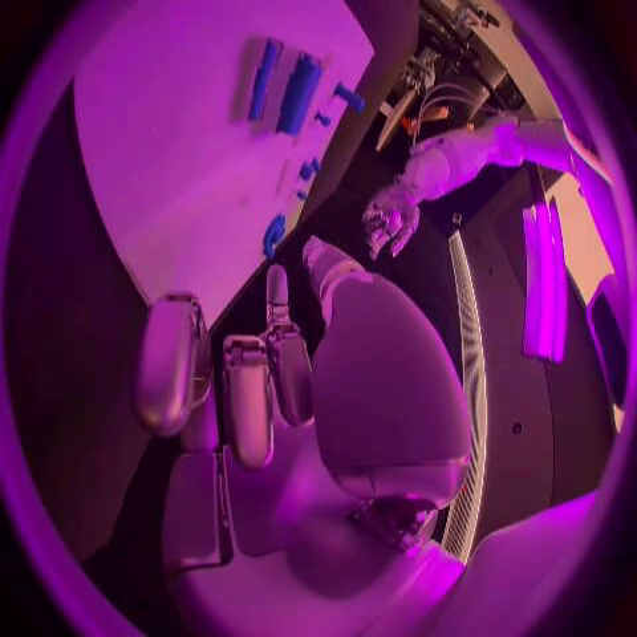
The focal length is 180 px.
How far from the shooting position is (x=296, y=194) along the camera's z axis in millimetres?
333

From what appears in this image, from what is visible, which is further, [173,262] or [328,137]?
[328,137]

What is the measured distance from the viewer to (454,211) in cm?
206.0

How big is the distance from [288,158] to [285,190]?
2.47 inches

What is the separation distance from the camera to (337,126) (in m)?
0.279

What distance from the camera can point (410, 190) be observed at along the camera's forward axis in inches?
12.52

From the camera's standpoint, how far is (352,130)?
0.377 m

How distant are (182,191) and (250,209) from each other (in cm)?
11.7

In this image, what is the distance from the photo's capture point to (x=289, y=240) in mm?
540

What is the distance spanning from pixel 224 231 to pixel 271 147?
0.316 feet

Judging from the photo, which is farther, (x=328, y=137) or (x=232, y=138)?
(x=328, y=137)

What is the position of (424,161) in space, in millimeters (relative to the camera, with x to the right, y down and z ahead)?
(231, -267, 281)

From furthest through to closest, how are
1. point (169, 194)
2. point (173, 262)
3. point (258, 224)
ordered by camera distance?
point (258, 224)
point (173, 262)
point (169, 194)

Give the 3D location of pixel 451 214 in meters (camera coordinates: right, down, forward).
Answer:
(2.118, -1.291, 2.107)

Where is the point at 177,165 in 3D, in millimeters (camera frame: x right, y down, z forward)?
(-95, -85, 84)

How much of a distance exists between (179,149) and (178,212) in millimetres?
43

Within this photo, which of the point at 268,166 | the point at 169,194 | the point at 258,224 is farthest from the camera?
the point at 258,224

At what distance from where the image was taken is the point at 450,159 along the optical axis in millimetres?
260

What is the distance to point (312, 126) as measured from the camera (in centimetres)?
20.4

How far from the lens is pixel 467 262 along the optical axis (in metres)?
1.941

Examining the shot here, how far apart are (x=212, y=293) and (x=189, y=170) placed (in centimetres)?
17.1

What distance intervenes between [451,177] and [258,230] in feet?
1.374

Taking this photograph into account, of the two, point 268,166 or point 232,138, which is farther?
point 268,166
